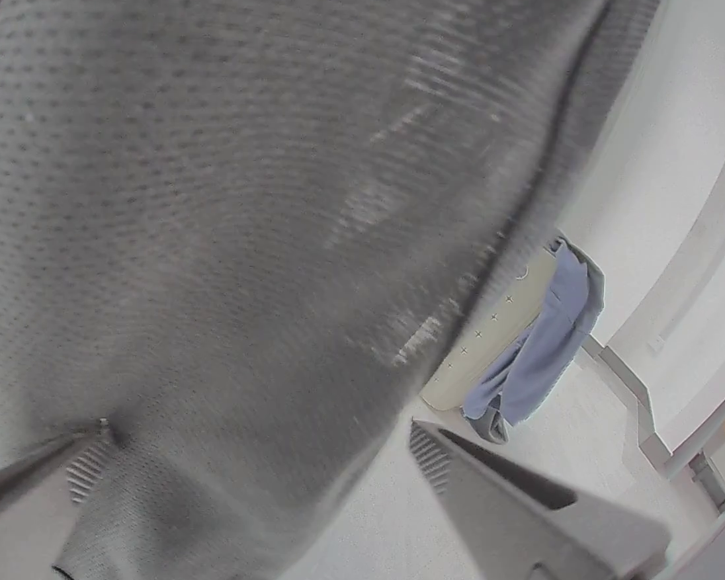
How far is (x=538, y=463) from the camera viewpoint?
74.8cm

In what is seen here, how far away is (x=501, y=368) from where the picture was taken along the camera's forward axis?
558 millimetres

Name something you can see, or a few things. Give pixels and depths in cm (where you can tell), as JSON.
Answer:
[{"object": "mesh cloth", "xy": [280, 145]}, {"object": "basket", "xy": [502, 329], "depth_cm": 57.5}]

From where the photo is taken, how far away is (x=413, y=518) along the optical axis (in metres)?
0.445

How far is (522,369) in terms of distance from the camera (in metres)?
0.533

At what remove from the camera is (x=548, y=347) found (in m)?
0.522

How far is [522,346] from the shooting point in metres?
0.541
